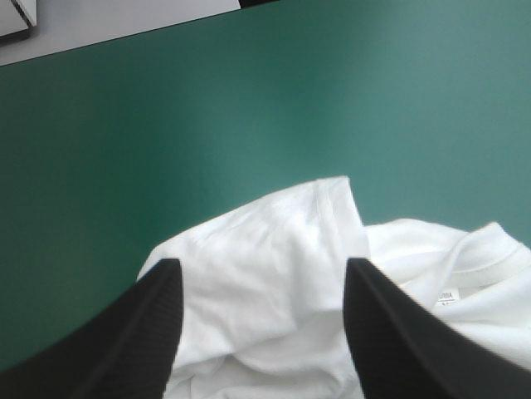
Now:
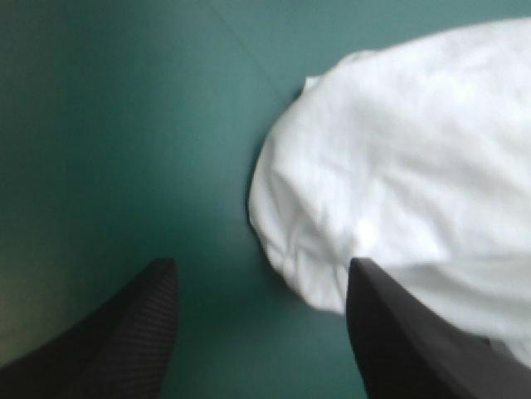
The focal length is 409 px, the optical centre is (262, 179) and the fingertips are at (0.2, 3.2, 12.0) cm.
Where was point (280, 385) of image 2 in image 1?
out of view
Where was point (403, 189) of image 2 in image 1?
[199, 309]
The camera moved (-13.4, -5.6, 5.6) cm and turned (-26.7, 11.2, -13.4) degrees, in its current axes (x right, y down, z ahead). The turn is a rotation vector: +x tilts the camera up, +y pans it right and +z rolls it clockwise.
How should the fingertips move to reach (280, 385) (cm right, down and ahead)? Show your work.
In image 1: out of view, so can't triangulate
Estimated depth: about 16.8 cm
Right of the camera = (x - centre x) * depth / focal length = (280 - 262) * 16.8 / 409 = 0.7 cm
Down from the camera = (y - centre y) * depth / focal length = (385 - 179) * 16.8 / 409 = 8.5 cm
From the fingertips = (right, down, depth) - fingertips = (0.7, 8.5, 16.8) - (0.2, 3.2, 12.0) = (0.5, 5.3, 4.8) cm
Would closing now pinch that exact spot? no
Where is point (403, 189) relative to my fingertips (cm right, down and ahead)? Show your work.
In image 1: (199, 309)
Lens distortion: small
Corrected for the turn = (199, 309) rotated by (26.7, -11.2, 13.4) degrees = (109, 88)
Shift in x = 109 - 403 = -294 px
Pixels from centre = 109 - 262 = -153 px
Depth = (focal length * move right - pixels from centre * move ahead) / shift = (409 * (-13.4) - (-153) * 5.6) / (-294) = (-5480.6 - (-856.8)) / (-294) = -4623.8 / (-294) = 15.7 cm
Right of the camera = (x - centre x) * depth / focal length = (403 - 262) * 15.7 / 409 = 5.4 cm
Down from the camera = (y - centre y) * depth / focal length = (189 - 179) * 15.7 / 409 = 0.4 cm
From the fingertips = (right, down, depth) - fingertips = (5.4, 0.4, 15.7) - (0.2, 3.2, 12.0) = (5.2, -2.8, 3.7) cm
Would closing now pinch that exact spot? no
